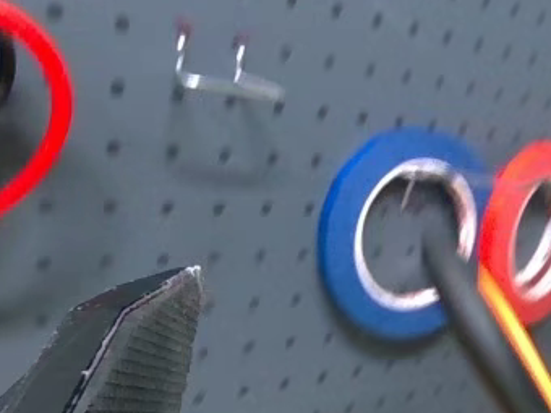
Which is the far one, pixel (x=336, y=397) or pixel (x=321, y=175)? Pixel (x=336, y=397).
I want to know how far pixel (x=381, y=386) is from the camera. Around 16.0 inches.
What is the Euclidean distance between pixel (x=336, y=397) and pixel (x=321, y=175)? Around 5.7 inches.
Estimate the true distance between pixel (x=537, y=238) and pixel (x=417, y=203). Around 4.4 inches.
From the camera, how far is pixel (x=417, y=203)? Around 14.4 inches.
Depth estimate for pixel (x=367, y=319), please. Around 14.3 inches.
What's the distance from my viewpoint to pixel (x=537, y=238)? Around 16.4 inches.
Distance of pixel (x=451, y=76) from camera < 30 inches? Yes.
